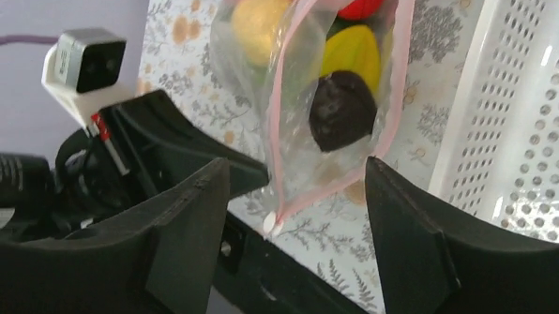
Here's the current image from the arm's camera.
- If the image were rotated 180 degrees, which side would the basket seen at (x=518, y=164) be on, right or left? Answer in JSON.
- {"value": "left"}
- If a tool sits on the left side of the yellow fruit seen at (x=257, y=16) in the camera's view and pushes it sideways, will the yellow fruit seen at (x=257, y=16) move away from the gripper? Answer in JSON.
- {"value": "no"}
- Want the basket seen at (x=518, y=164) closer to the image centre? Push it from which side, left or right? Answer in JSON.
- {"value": "right"}
